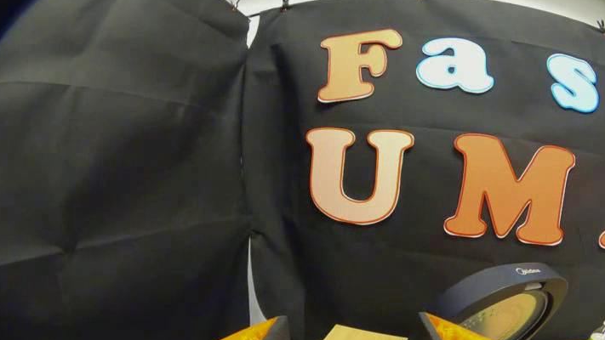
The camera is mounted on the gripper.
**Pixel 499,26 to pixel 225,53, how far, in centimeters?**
95.3 centimeters

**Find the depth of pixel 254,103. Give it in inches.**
39.3 inches

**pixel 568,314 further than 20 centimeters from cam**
yes

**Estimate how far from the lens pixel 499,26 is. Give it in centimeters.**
59.4 centimeters

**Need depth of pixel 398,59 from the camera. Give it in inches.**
29.7 inches

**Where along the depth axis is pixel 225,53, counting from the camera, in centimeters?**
91.6 centimeters

